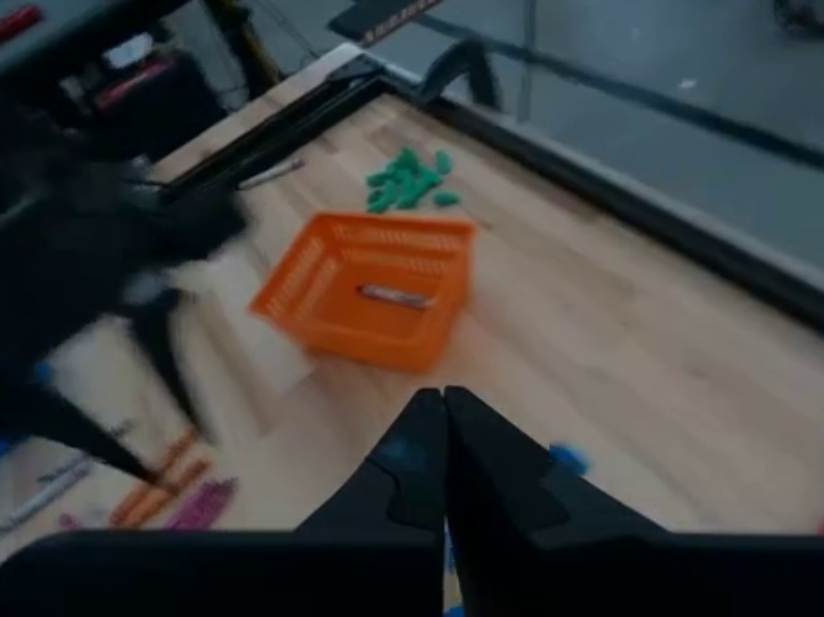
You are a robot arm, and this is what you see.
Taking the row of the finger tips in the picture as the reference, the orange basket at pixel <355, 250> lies above it.
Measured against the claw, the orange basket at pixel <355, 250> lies left.
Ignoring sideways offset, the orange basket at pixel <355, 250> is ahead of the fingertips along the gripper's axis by 393 millimeters.
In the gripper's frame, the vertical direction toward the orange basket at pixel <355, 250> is down.
